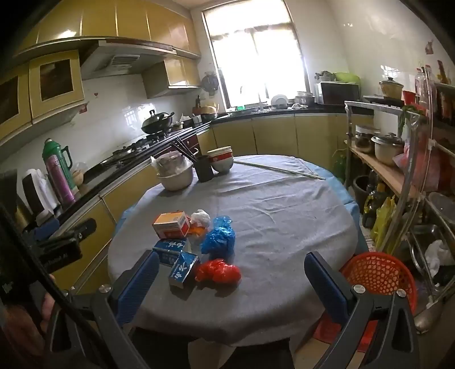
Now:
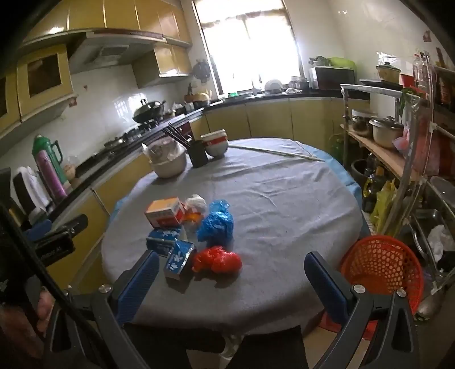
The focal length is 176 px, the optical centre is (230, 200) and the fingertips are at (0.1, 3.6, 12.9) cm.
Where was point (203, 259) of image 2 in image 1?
[205, 270]
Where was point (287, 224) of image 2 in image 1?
[284, 240]
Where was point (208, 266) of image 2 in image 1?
[210, 277]
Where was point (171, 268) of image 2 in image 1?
[175, 277]
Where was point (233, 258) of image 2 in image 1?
[233, 271]
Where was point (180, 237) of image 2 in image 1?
[185, 249]
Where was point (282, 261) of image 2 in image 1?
[278, 275]
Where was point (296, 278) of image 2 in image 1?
[290, 291]
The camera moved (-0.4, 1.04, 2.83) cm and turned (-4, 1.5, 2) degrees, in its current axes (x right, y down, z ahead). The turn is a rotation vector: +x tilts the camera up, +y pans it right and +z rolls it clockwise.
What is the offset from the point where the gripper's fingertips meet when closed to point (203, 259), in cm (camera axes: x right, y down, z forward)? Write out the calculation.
Match in image 1: (205, 270)
Lens distortion: small
Without the rotation = (205, 270) rotated by (4, -1.5, -2) degrees = (203, 257)
Parallax in y = 257 − 259 = -2 px, too small to triangulate
Depth by eye ≈ 29.2 cm
Right of the camera ≈ -4.7 cm
Down from the camera ≈ 10.4 cm
From the fingertips = (right, down, depth) − fingertips = (-4.7, 10.4, 29.2) − (0.1, 3.6, 12.9) = (-4.8, 6.8, 16.3) cm
Between the fingers? no
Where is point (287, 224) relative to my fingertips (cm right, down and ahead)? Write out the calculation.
Match in image 1: (284, 240)
Lens distortion: small
Without the rotation = (284, 240) rotated by (4, -1.5, -2) degrees = (279, 225)
Parallax in x = 279 − 287 = -8 px, too small to triangulate
Depth by eye ≈ 36.6 cm
Right of the camera ≈ 12.4 cm
Down from the camera ≈ 5.2 cm
From the fingertips = (right, down, depth) − fingertips = (12.4, 5.2, 36.6) − (0.1, 3.6, 12.9) = (12.3, 1.6, 23.7) cm
Between the fingers? no
